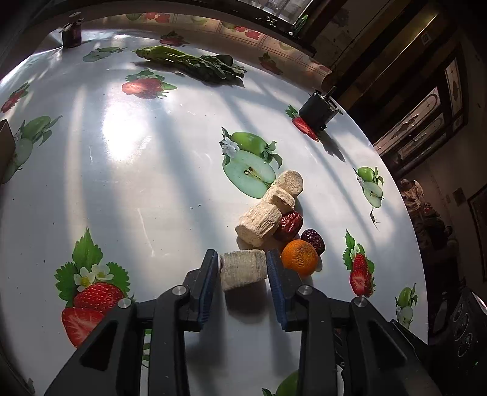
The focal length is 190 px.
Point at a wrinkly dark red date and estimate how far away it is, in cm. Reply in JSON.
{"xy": [291, 221], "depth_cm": 15.1}
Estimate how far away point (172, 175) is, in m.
0.143
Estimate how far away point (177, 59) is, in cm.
21.6
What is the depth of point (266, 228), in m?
0.130
